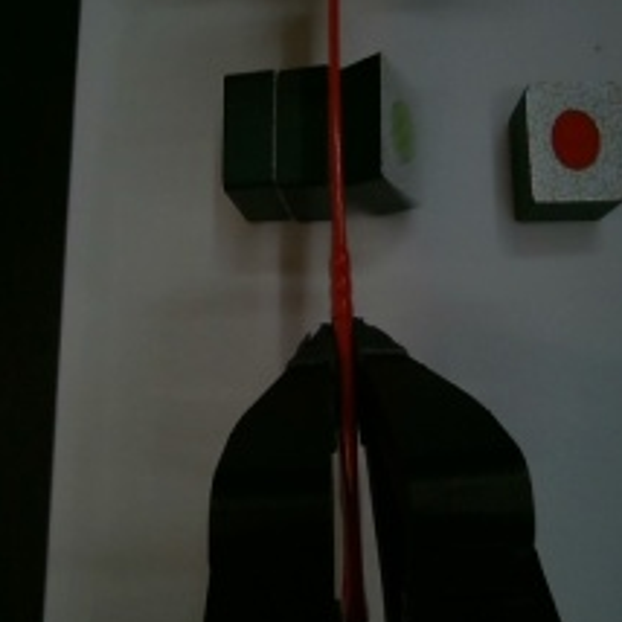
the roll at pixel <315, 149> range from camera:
15.1 centimeters
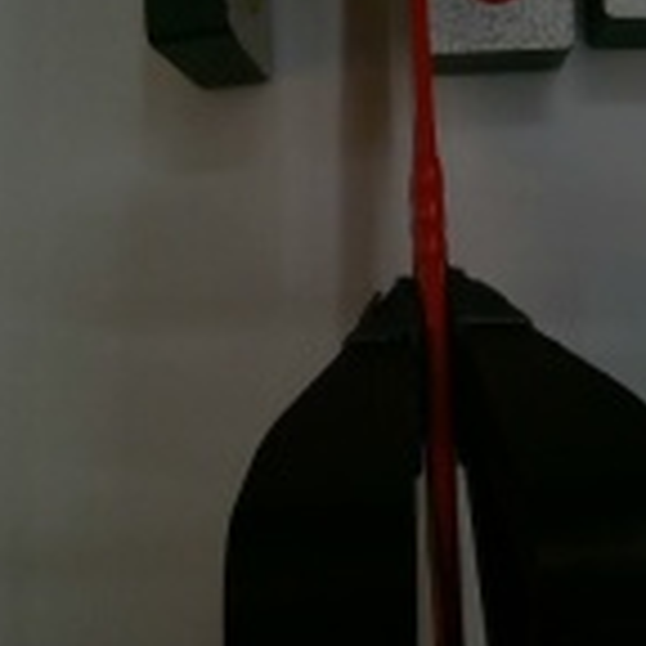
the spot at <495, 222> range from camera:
15.8 centimeters
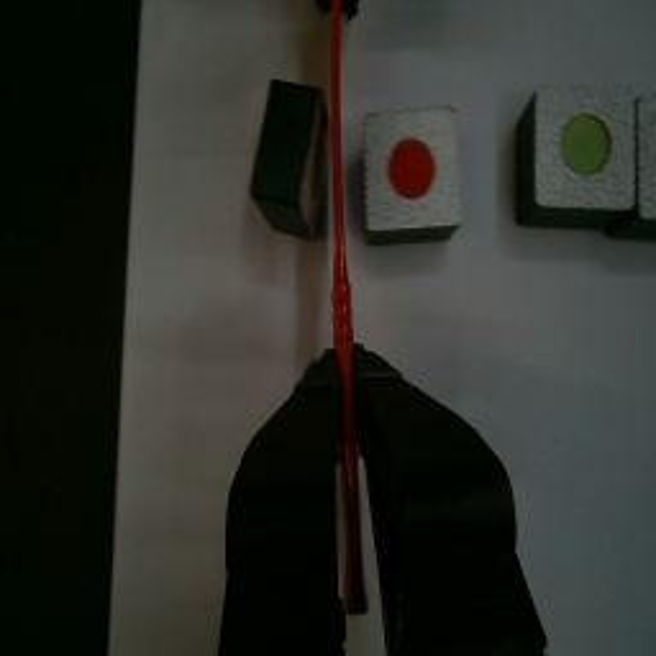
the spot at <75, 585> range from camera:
15.4 centimeters
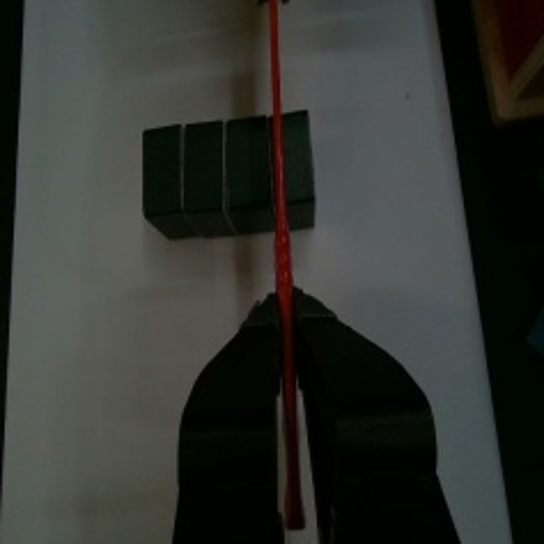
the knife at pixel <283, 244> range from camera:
12.2 centimeters
